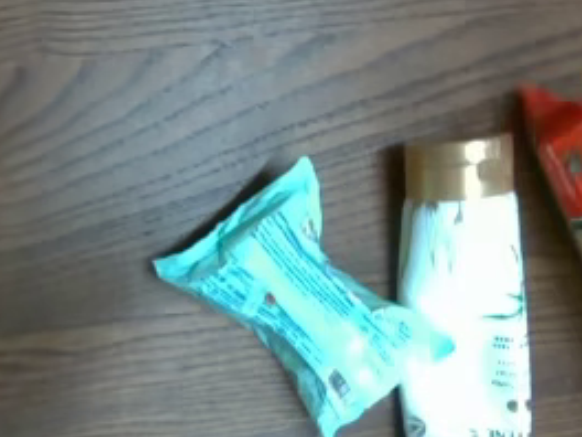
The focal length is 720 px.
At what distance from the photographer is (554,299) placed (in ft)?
1.325

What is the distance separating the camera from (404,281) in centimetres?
35.8

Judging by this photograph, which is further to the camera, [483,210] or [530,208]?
[530,208]

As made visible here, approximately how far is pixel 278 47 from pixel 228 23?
27 millimetres

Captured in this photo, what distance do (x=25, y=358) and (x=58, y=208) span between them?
2.90 inches

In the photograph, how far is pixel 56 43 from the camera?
32.2 cm

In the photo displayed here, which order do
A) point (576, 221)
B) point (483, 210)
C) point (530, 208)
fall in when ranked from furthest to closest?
point (530, 208) > point (576, 221) > point (483, 210)

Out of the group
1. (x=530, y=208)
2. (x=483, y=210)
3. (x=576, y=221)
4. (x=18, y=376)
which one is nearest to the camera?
(x=18, y=376)

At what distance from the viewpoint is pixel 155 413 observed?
1.129 ft

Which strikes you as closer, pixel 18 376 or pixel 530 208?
pixel 18 376

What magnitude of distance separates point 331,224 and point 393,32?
9.7 centimetres

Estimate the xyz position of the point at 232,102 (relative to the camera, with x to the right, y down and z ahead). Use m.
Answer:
(-0.029, -0.054, 0.347)

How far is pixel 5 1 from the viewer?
315mm

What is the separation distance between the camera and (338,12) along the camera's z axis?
360mm

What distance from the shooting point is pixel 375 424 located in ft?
1.242

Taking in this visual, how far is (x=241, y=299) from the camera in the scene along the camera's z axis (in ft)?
1.061

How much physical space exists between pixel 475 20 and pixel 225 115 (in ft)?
0.441

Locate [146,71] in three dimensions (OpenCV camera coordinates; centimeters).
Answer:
(-6.8, -6.8, 33.4)

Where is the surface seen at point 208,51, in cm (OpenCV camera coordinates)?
(-4.0, -7.7, 34.2)

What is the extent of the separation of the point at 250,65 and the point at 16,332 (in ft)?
0.552

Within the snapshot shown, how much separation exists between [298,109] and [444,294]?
0.368ft

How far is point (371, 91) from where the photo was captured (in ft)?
1.204

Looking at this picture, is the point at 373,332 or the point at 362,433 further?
the point at 362,433
